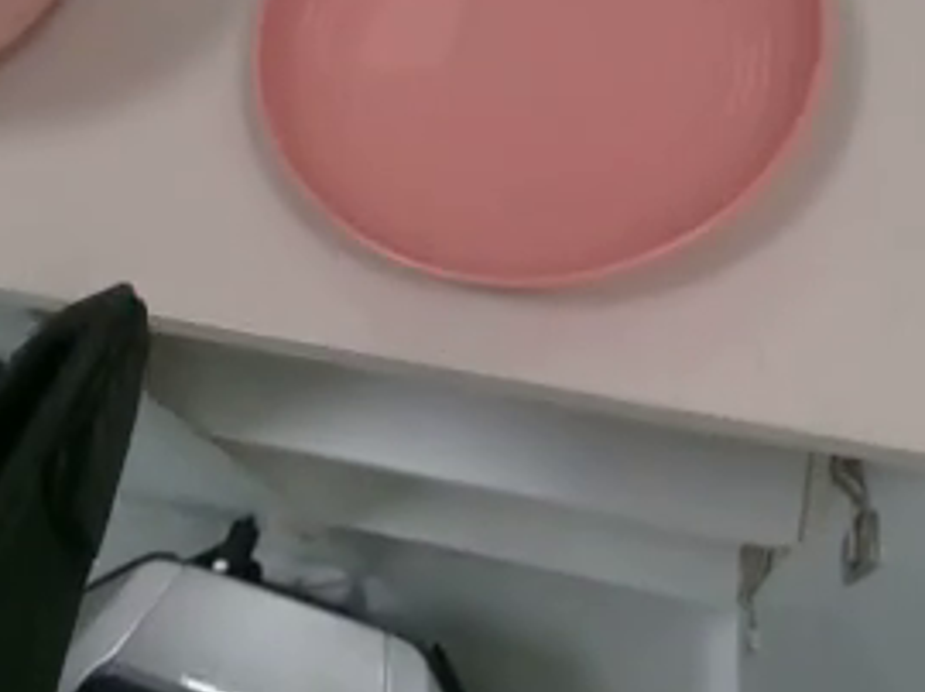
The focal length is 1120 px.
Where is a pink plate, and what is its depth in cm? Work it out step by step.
Position in the image: (546, 8)
Endpoints: (258, 42), (820, 42)
Size in pixels = 820 − 258 = 562 px
True size ≈ 17.1 cm
Distance = focal length × true size ÷ size in pixels = 1120 × 17.1 ÷ 562 = 34.1 cm
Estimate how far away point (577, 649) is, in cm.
103.8
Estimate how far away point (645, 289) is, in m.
0.327
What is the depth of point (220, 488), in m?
0.816
